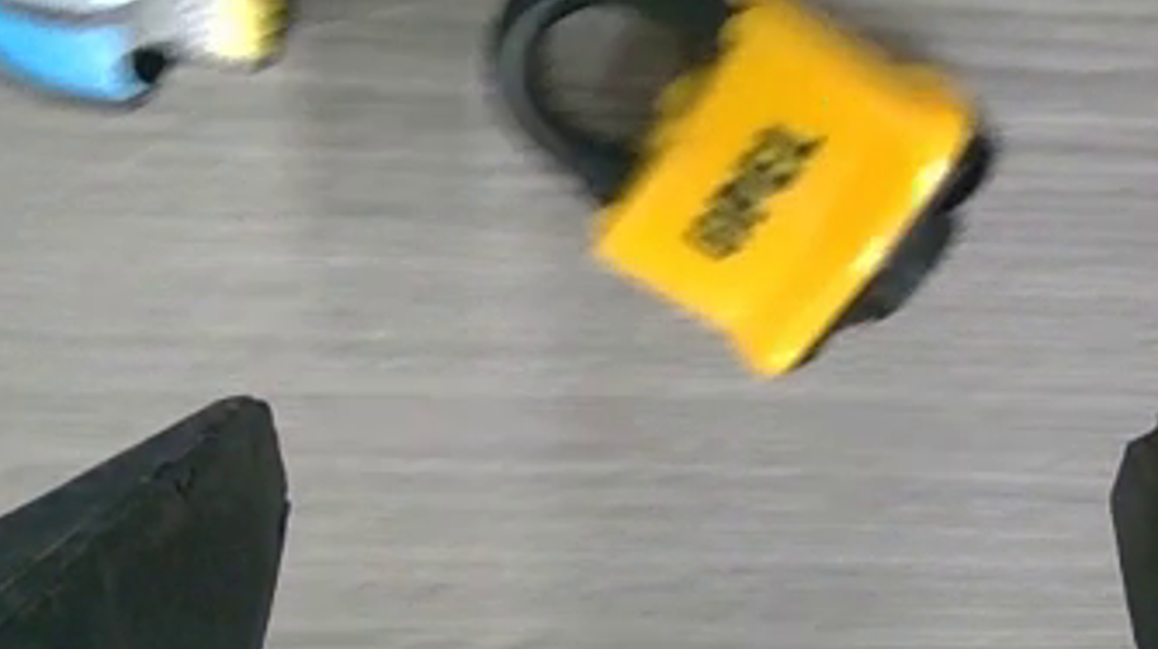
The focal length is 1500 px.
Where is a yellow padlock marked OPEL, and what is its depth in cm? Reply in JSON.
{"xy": [795, 178], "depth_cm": 20.9}
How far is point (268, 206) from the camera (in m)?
0.229
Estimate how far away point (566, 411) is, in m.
0.251
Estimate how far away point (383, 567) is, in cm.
25.8
